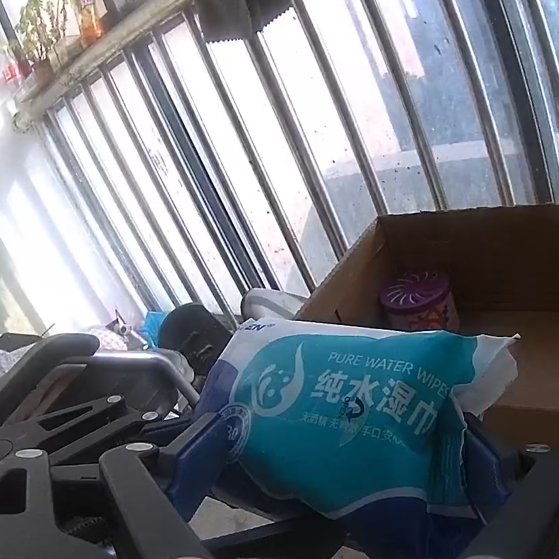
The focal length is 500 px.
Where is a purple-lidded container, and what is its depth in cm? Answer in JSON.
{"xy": [417, 300], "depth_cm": 48.5}
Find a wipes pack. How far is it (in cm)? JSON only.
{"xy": [346, 422], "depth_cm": 11.4}
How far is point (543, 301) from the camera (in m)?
0.469
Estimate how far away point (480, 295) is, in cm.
50.5
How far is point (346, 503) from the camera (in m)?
0.108
